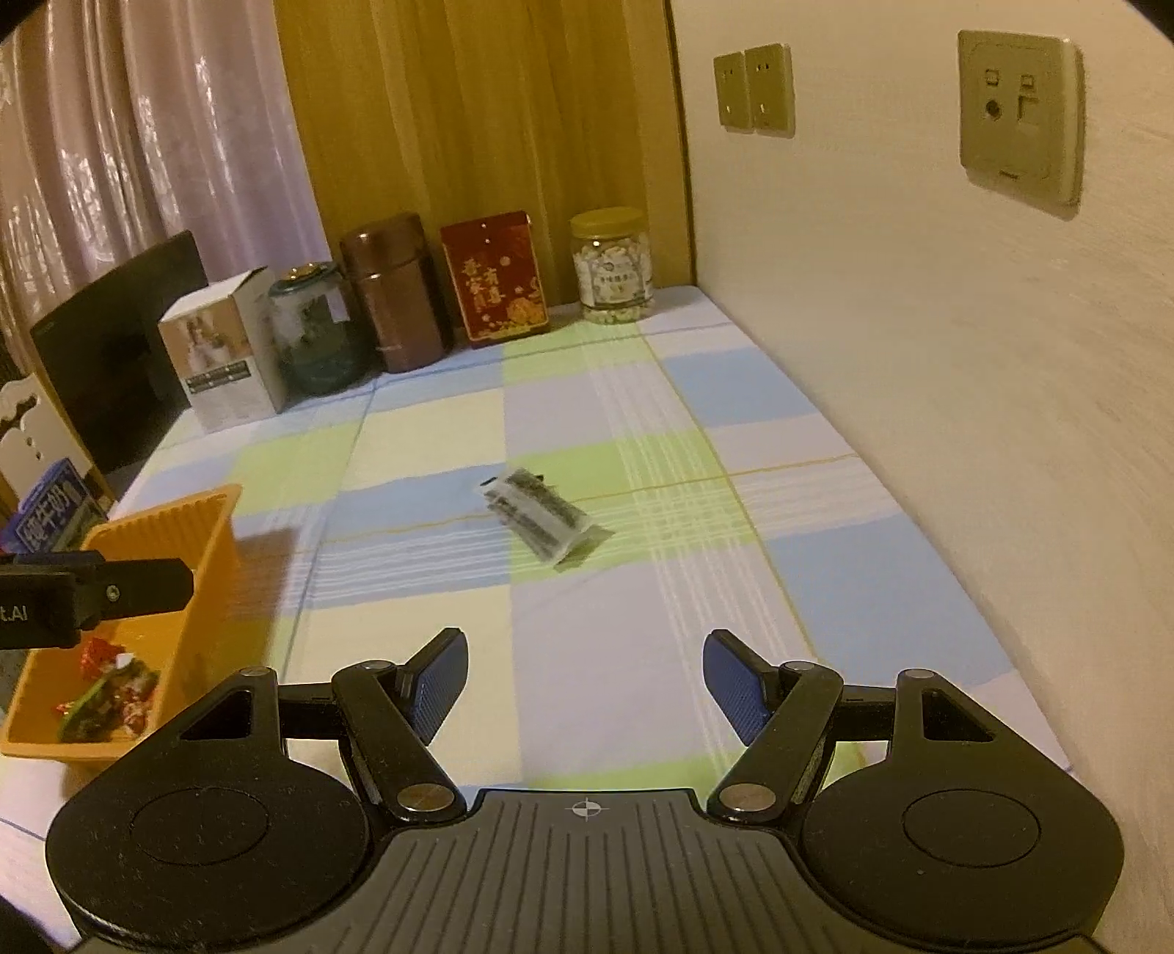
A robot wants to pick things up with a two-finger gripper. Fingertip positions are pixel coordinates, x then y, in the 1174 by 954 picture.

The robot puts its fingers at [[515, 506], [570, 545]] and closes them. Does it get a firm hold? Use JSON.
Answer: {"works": false, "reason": "too_narrow"}

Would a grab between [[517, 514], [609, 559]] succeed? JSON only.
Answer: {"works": false, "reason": "finger_hits_object"}

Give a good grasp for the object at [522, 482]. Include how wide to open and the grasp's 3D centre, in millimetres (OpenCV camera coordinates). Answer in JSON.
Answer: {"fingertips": [[500, 548], [572, 498]], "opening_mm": 69, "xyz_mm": [-34, 12, 402]}

